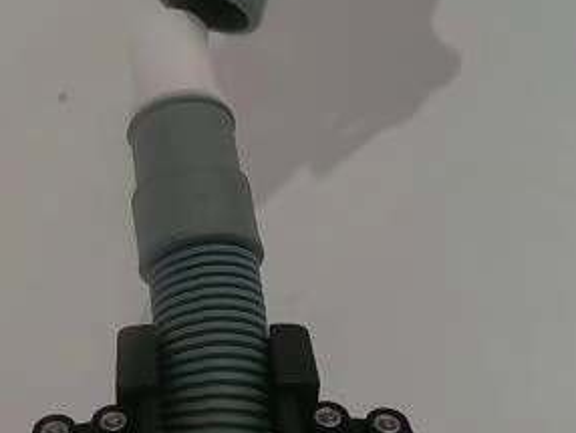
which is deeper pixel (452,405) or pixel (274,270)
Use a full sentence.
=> Of pixel (452,405) and pixel (274,270), the more distant from the viewpoint is pixel (274,270).
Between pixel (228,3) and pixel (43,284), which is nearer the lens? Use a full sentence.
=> In this photo, of pixel (43,284) and pixel (228,3), the one closer to the camera is pixel (228,3).
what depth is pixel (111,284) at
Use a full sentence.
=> The camera is separated from pixel (111,284) by 27.8 centimetres.
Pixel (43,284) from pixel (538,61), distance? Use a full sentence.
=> Pixel (538,61) lies at a distance from pixel (43,284) of about 19.7 centimetres.
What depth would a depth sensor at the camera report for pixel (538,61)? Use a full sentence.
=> The estimated depth of pixel (538,61) from the camera is 30.1 centimetres.
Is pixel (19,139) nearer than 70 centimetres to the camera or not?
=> Yes.
